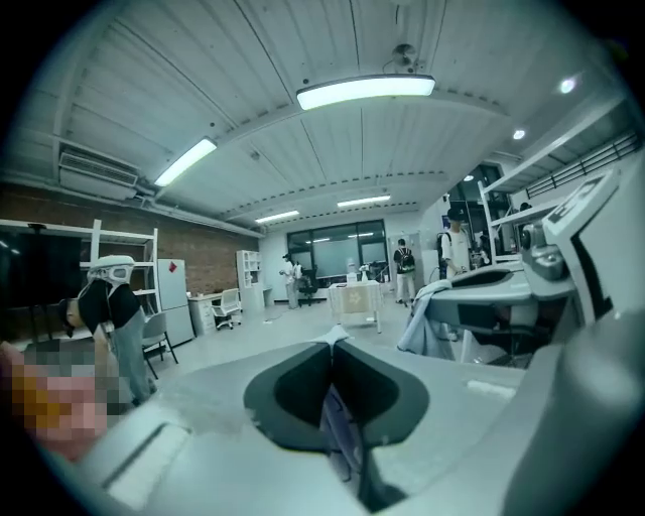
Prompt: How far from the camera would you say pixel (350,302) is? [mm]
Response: 2193

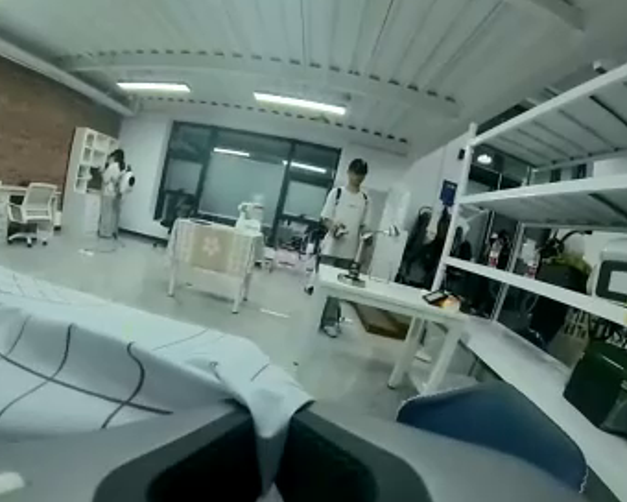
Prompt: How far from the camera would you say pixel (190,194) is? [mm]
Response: 4845

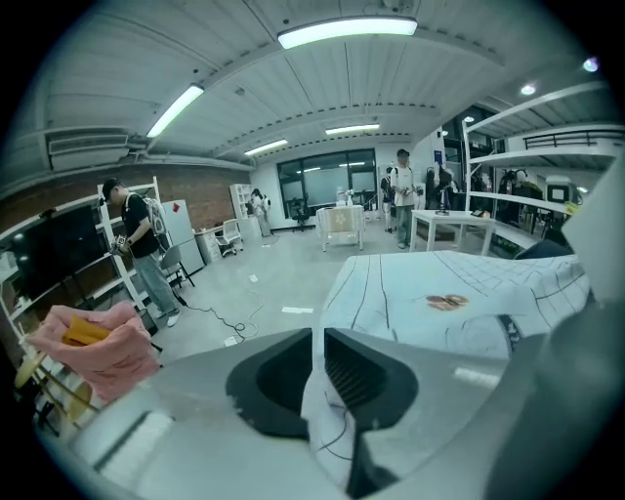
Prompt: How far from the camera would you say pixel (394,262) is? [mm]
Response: 654

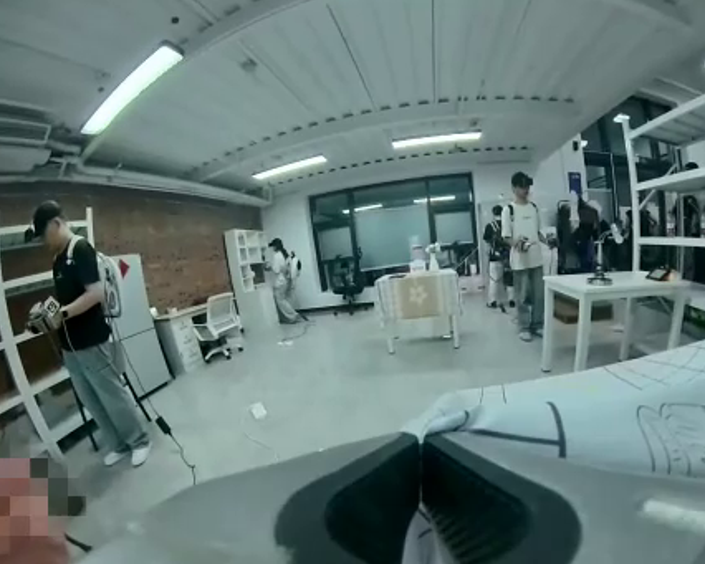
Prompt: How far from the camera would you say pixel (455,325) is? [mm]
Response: 2265

